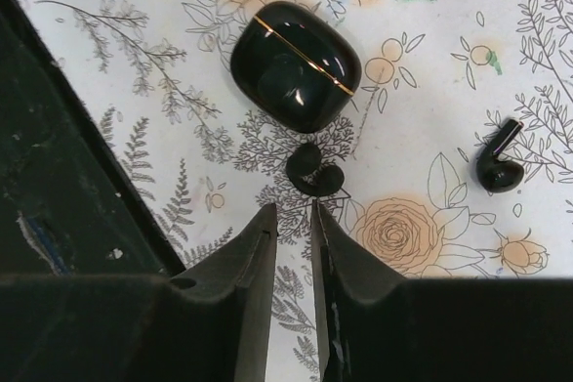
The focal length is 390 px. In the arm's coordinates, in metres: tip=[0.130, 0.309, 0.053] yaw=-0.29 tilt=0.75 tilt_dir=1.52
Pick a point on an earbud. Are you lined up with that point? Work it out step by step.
Earbud: at (304, 162)
Going straight down, the gripper lands at: (310, 192)
Error right in the image ≈ -0.003 m
Error up in the image ≈ 0.015 m
Image right, in the arm's axes = (cos(yaw), sin(yaw)) = (cos(-0.29), sin(-0.29)) = (0.958, -0.286)
Image up, in the arm's axes = (-sin(yaw), cos(yaw)) = (0.286, 0.958)
Move = error right · image right + error up · image up = -0.003 · (0.958, -0.286) + 0.015 · (0.286, 0.958) = (0.001, 0.015) m
New position = tip + move = (0.130, 0.309) + (0.001, 0.015) = (0.131, 0.324) m
Length of the move = √(0.001² + 0.015²) = 0.015 m
Lined up (within 0.02 m)? 0.015 < 0.02, so yes
